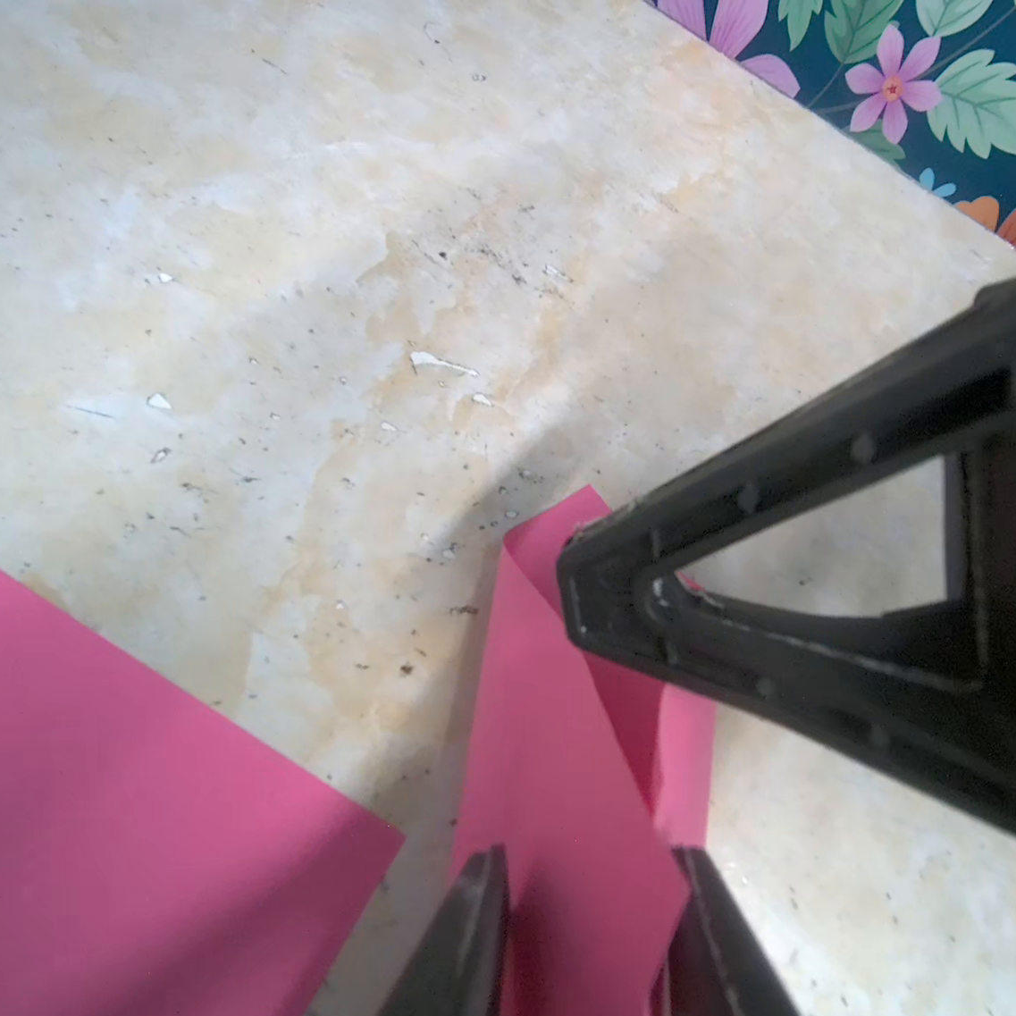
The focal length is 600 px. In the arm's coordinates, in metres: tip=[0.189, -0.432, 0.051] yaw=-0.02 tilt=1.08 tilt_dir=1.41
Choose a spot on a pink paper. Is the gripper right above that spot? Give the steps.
Pink paper: at (66, 880)
Spot straight below the gripper: (595, 877)
Offset right in the picture ≈ -0.089 m
Offset up in the picture ≈ 0.001 m
Picture right, in the arm's axes = (cos(yaw), sin(yaw)) = (cos(-0.02), sin(-0.02)) = (1.000, -0.020)
Picture up, in the arm's axes = (-sin(yaw), cos(yaw)) = (0.020, 1.000)
Move = offset right * picture right + offset up * picture up = -0.089 * (1.000, -0.020) + 0.001 * (0.020, 1.000) = (-0.089, 0.003) m
New position = tip + move = (0.189, -0.432) + (-0.089, 0.003) = (0.100, -0.429) m
Length of the move = sqrt((-0.089)^2 + 0.003^2) = 0.089 m
Lined up (within 0.02 m)? 0.089 >= 0.02, so no
